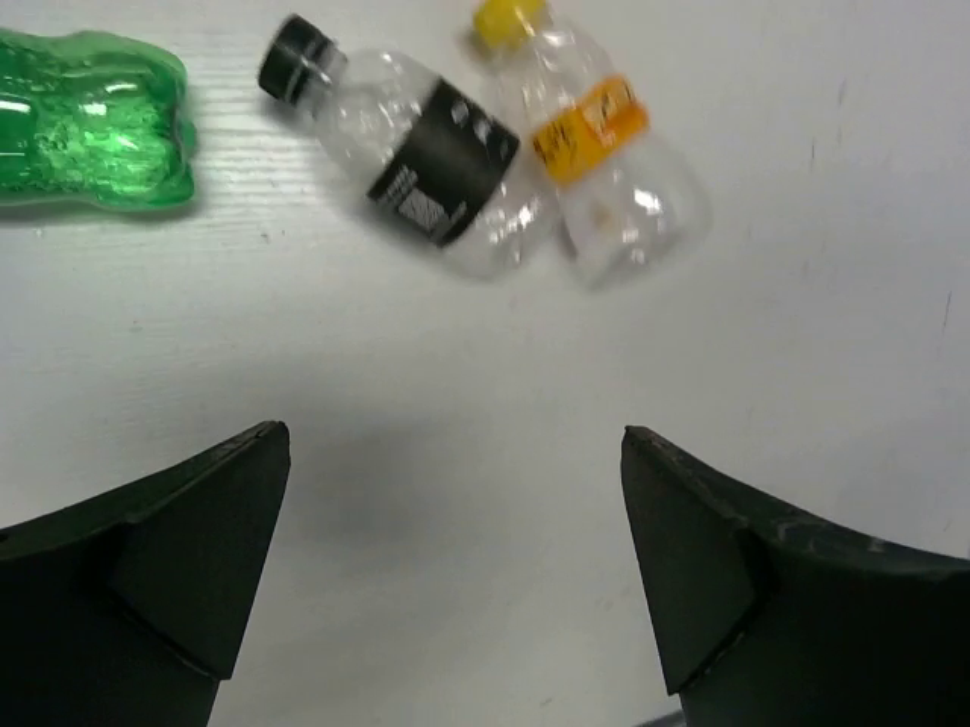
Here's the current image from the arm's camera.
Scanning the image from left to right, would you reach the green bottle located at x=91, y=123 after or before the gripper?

before

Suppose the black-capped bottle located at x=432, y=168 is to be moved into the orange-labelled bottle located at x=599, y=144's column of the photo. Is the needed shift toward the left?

no

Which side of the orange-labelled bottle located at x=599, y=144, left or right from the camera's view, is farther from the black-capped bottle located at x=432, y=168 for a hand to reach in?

right

